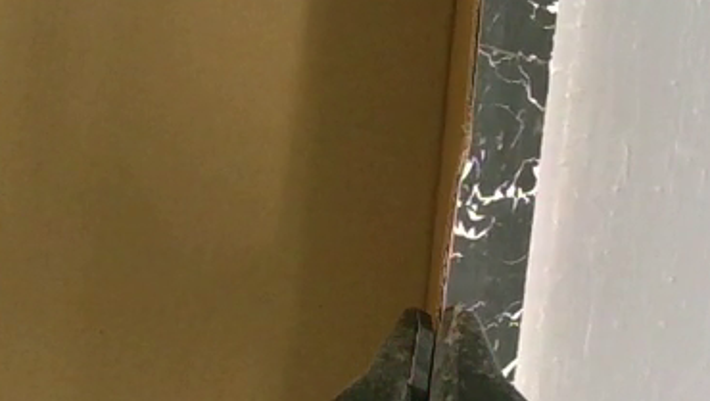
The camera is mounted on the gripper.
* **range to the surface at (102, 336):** 194 millimeters
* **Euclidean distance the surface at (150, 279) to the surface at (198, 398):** 29 millimeters
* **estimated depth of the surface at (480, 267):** 484 millimeters
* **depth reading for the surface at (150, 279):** 192 millimeters
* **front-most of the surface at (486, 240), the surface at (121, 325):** the surface at (121, 325)
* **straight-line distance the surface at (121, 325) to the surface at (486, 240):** 318 millimeters
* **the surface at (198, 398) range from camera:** 192 millimeters
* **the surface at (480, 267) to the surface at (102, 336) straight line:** 318 millimeters
